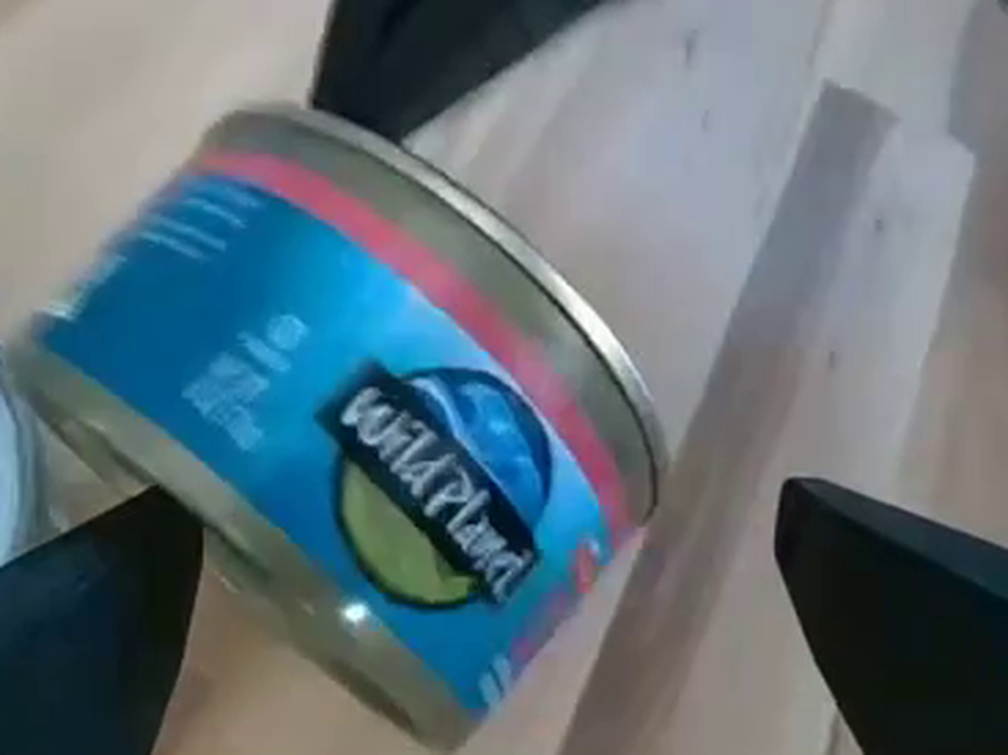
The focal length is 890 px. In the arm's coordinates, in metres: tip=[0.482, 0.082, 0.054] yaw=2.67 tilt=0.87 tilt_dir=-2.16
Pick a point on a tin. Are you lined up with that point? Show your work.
Tin: at (319, 350)
Going straight down, the gripper lands at: (506, 514)
Error right in the image ~ -0.023 m
Error up in the image ~ 0.008 m
Image right, in the arm's axes = (cos(yaw), sin(yaw)) = (cos(2.67), sin(2.67)) = (-0.891, 0.454)
Image up, in the arm's axes = (-sin(yaw), cos(yaw)) = (-0.454, -0.891)
Move = error right * image right + error up * image up = -0.023 * (-0.891, 0.454) + 0.008 * (-0.454, -0.891) = (0.017, -0.018) m
New position = tip + move = (0.482, 0.082) + (0.017, -0.018) = (0.499, 0.064) m
Distance to move = sqrt(0.017**2 + (-0.018)**2) = 0.025 m
Lined up (within 0.02 m)? 0.025 >= 0.02, so no
